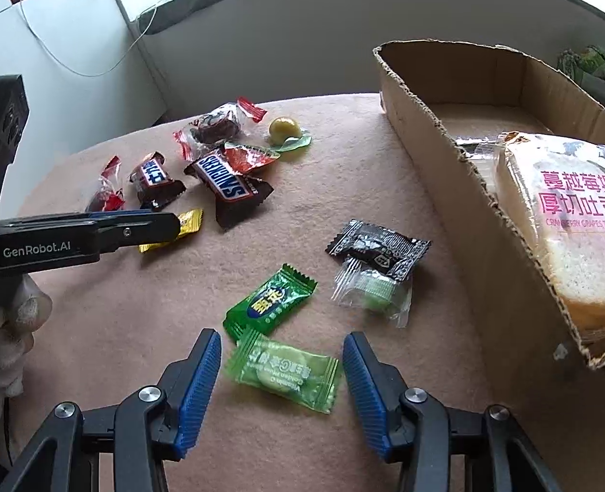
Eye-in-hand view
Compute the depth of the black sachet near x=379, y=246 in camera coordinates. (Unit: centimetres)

14.4 cm

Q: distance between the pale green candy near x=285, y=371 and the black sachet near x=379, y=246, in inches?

2.9 in

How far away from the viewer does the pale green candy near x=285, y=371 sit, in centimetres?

11.5 cm

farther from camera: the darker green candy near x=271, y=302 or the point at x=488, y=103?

the point at x=488, y=103

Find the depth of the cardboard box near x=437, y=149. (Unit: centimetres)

12.0 cm

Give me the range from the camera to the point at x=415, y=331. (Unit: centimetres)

12.2 cm

